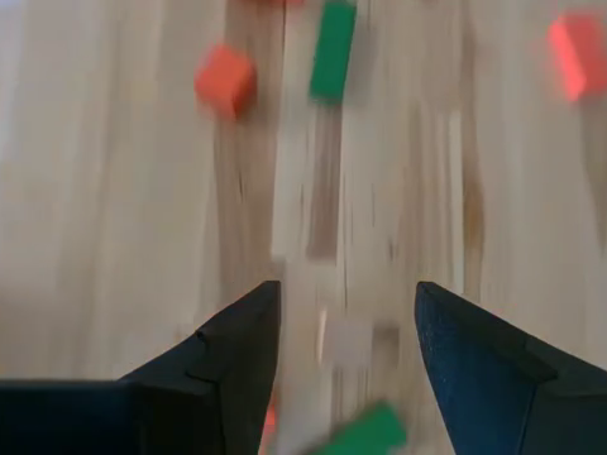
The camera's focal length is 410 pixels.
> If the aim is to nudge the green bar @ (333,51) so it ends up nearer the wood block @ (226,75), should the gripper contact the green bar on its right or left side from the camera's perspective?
right
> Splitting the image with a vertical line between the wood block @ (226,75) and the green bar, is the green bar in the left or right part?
right
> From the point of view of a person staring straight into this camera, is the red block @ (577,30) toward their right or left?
left
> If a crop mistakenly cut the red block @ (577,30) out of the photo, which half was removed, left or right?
right
